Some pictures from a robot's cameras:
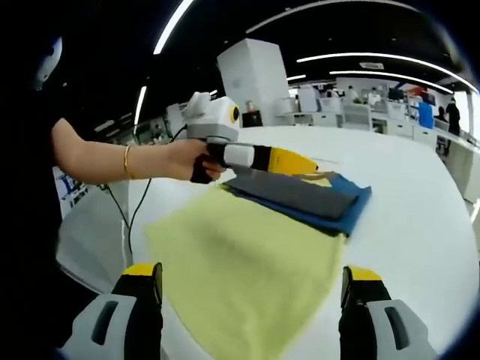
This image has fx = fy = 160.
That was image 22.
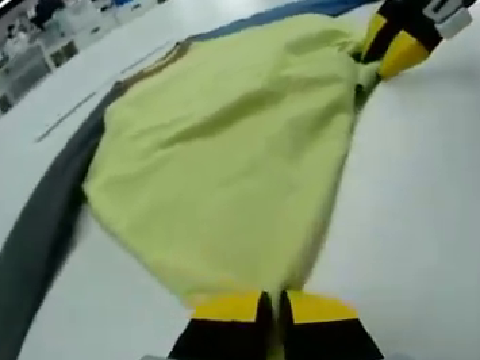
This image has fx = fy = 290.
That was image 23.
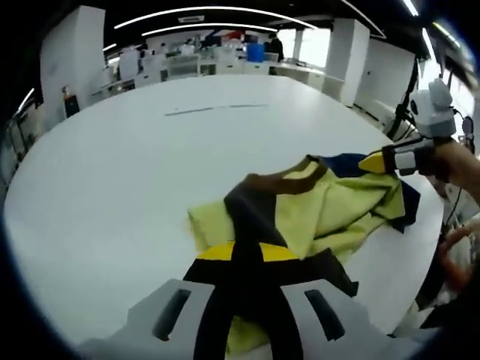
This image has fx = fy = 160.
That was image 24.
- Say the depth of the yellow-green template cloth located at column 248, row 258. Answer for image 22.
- 8.7in
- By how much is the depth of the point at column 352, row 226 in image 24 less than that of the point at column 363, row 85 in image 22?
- 146.8in
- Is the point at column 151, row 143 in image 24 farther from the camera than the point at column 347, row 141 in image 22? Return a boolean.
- false
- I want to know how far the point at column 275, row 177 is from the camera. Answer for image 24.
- 7.8in
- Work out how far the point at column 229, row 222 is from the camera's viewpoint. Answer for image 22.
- 12.0in
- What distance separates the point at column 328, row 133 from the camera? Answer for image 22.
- 30.2in
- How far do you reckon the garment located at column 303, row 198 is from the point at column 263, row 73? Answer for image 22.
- 127.1in
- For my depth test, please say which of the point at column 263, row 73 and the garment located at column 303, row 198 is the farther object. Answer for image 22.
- the point at column 263, row 73
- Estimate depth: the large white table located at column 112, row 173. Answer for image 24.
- 8.0in
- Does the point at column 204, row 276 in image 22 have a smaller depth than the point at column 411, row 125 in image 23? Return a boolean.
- false
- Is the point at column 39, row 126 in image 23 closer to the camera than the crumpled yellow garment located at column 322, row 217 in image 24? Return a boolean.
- false
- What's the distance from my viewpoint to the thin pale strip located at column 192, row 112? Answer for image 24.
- 14.8in
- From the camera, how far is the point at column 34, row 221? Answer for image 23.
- 8.9in
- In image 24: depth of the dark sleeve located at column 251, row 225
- 5.2in
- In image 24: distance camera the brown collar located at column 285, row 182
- 7.2in
